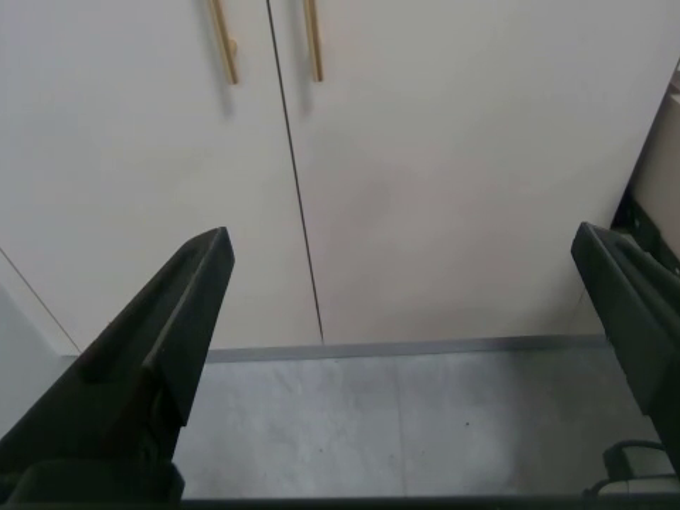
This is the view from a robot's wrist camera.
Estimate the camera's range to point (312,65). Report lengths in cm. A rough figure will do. around 43 cm
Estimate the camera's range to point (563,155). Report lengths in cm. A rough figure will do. around 53 cm
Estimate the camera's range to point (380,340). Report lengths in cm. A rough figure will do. around 77 cm
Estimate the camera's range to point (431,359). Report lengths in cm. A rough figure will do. around 84 cm
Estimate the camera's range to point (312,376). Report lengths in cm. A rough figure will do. around 84 cm
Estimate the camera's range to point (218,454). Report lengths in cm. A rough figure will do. around 76 cm
